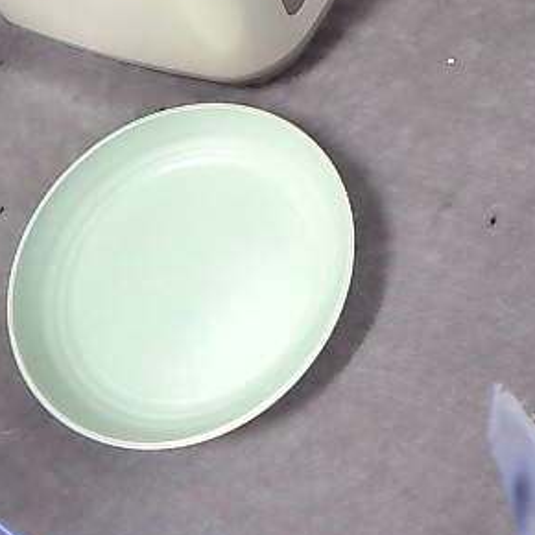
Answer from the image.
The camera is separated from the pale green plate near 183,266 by 18.1in.
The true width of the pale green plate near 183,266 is 7.8in.
